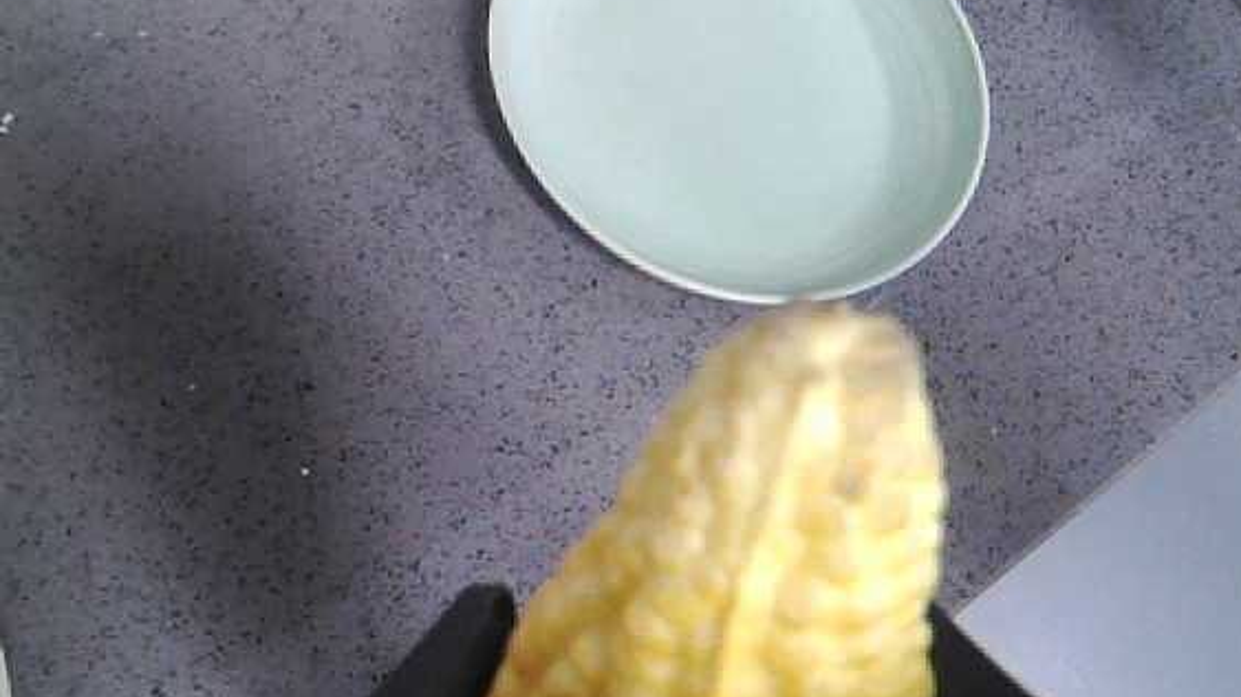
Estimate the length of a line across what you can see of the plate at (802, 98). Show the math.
True size ≈ 19.4 cm
Opposite edges: (499, 98), (986, 98)
Apparent size = 986 − 499 = 487 px
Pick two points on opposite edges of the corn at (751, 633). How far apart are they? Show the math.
True size ≈ 3.5 cm
Opposite edges: (522, 619), (927, 644)
Apparent size = √((927 − 522)² + (644 − 619)²) = 406 px
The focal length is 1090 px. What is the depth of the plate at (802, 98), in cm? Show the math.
Depth = focal length × true size / apparent size = 1090 × 19.4 / 487 = 43.4 cm
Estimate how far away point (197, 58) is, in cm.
39.8
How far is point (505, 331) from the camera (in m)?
0.389
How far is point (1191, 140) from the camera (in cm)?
49.5
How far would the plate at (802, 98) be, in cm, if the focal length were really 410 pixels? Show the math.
Depth = focal length × true size / apparent size = 410 × 19.4 / 487 = 16.3 cm
